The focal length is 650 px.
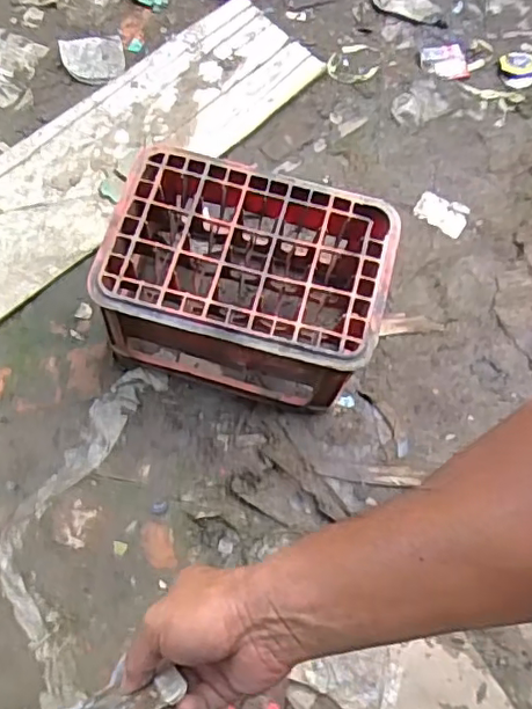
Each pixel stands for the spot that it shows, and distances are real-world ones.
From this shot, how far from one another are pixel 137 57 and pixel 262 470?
927 millimetres

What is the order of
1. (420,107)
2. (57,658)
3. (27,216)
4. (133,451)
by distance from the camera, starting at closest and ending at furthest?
1. (57,658)
2. (133,451)
3. (27,216)
4. (420,107)

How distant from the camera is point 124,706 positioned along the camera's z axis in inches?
16.26

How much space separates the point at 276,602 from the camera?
1.280ft

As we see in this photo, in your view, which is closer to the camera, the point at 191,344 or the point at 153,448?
the point at 191,344

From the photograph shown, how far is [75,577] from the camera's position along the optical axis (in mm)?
968

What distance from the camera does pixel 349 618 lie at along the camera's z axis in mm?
378

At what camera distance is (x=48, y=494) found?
100.2cm

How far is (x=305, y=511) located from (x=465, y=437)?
29.0cm

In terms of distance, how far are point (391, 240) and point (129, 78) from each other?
73.9cm

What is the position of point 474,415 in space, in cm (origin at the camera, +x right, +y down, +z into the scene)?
(34.4, 10.0, 111.9)

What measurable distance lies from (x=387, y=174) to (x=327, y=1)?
493mm

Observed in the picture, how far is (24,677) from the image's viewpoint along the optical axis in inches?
35.92

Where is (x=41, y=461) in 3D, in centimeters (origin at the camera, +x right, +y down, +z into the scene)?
(-36.4, 17.2, 103.1)

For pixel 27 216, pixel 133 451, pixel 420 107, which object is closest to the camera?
pixel 133 451

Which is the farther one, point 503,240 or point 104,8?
point 104,8

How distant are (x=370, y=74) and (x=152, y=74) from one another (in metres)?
0.467

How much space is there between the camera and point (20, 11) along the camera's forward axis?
4.522 feet

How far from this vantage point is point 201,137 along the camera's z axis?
1316mm

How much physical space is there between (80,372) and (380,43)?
0.986 metres

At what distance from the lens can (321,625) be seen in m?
0.382

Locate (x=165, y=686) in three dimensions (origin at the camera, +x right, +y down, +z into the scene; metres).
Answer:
(-0.064, 0.207, 0.410)

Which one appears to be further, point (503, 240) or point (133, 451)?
point (503, 240)
